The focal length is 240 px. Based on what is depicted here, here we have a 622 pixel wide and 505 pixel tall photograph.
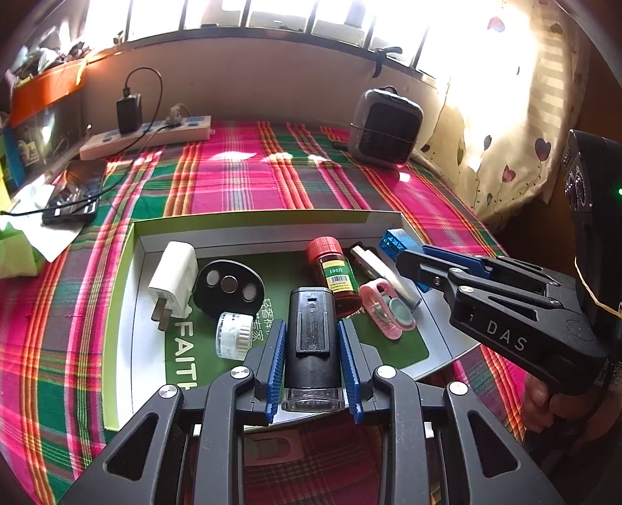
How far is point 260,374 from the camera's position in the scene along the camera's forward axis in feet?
0.26

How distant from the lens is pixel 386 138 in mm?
358

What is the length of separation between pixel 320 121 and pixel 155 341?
0.55 m

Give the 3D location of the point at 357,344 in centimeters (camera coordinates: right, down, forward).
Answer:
(2.0, 4.0, 9.8)

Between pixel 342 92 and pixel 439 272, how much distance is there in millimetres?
515

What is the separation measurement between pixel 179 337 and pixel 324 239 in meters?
0.13

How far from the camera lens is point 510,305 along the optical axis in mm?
75

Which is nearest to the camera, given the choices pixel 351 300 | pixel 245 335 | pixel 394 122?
pixel 245 335

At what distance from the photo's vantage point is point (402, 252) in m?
0.15

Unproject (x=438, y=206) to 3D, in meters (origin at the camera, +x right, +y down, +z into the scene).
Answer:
(0.209, -0.079, 0.353)

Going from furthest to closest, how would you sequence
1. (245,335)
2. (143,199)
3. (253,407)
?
(143,199) > (245,335) > (253,407)

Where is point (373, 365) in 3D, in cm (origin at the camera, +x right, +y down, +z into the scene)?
(2.4, 4.3, 8.4)

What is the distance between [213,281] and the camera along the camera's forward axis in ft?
0.48

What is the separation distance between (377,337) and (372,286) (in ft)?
0.12

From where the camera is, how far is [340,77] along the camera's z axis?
442 millimetres

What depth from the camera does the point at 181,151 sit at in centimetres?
30.4

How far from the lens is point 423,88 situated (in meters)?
0.48

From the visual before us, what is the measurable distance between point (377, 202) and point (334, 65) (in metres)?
0.38

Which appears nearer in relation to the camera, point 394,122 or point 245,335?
point 245,335

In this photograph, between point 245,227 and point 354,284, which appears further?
point 245,227

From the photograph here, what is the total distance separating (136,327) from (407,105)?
0.45 metres

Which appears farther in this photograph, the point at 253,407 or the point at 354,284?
the point at 354,284

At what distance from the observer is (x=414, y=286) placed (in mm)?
209
